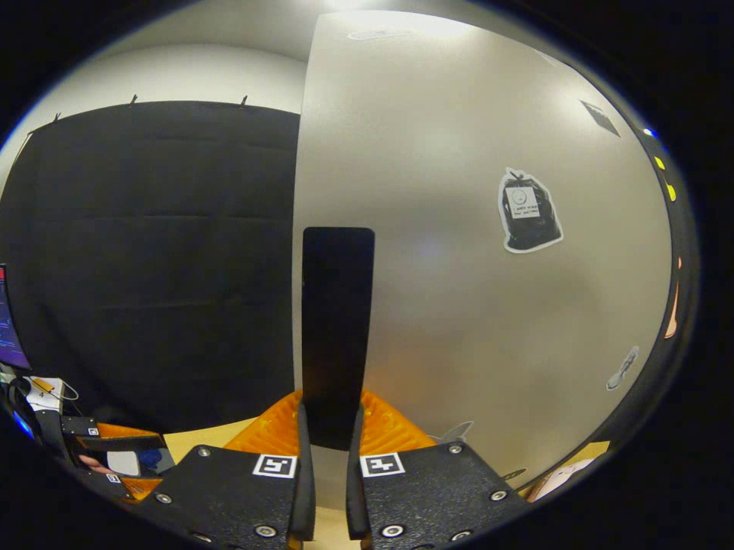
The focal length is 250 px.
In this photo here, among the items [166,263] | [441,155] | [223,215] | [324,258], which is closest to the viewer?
[324,258]

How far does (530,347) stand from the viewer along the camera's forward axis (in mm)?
109

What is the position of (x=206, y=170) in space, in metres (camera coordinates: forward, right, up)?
(0.552, -0.465, 0.366)

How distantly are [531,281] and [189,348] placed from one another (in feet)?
2.572

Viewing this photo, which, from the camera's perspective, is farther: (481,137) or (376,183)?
(376,183)

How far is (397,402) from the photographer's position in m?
0.143

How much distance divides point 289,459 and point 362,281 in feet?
0.288

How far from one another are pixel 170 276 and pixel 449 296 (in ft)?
2.297

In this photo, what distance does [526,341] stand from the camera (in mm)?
111

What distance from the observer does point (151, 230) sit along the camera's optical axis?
468 mm

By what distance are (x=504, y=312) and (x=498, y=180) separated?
3.18 inches

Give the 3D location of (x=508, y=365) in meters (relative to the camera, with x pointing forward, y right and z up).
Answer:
(0.115, 0.084, -0.057)

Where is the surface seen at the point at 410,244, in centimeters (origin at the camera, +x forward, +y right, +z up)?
(14.2, 2.6, 2.0)

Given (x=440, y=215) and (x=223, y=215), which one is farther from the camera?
(x=223, y=215)

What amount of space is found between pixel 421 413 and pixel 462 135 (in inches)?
7.88

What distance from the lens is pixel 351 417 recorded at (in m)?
0.110

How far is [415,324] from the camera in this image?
0.463ft

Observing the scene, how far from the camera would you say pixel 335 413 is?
0.363ft

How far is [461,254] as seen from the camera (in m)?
0.129

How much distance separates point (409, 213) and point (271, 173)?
72.7 centimetres

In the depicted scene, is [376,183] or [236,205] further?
[236,205]

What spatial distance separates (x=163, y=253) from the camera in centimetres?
49.9

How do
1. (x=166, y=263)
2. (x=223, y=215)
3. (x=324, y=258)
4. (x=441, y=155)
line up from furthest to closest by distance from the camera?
(x=223, y=215)
(x=166, y=263)
(x=441, y=155)
(x=324, y=258)
